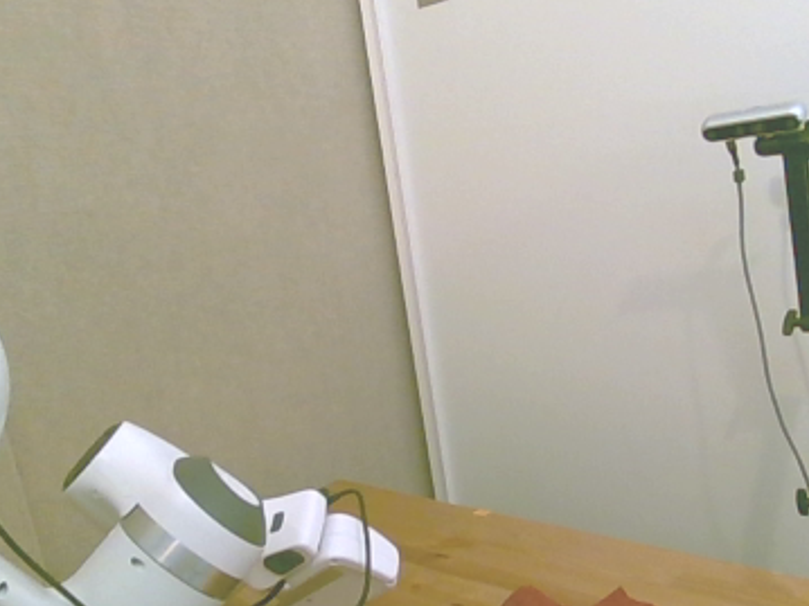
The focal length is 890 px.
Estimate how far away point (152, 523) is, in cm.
60.5
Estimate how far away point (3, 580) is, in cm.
54.3
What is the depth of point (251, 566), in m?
0.631
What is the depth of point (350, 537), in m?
0.731
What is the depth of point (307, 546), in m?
0.703
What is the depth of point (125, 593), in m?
0.593
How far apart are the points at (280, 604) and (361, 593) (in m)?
0.076
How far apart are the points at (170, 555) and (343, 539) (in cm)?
16.3
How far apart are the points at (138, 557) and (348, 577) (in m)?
0.197
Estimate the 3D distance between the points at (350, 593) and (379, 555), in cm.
4.9
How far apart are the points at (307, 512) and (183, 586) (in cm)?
14.5
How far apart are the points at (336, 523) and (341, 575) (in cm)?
4.5
